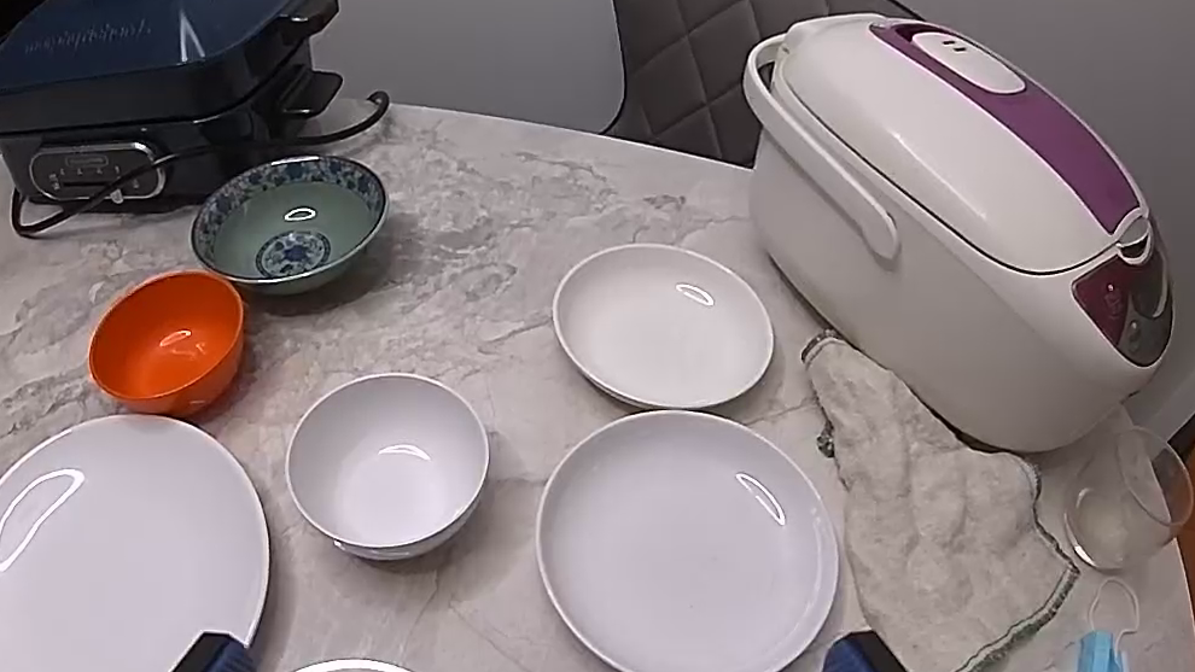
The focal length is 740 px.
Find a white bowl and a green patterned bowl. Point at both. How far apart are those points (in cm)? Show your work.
White bowl: at (389, 454), depth ≈ 44.0 cm
Green patterned bowl: at (281, 226), depth ≈ 54.3 cm
Gap in the image plane ≈ 20.8 cm
Depth gap = 54.3 - 44.0 = 10.3 cm
Total distance = √(gap in the image plane² + depth gap²) = √(20.8² + 10.3²) = 23.2 cm
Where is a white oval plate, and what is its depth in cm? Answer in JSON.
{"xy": [121, 542], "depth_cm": 39.9}
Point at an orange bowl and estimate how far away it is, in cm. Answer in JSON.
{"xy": [168, 345], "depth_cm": 47.4}
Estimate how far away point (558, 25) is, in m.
0.907
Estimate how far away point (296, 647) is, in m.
0.373
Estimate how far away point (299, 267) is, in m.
0.524
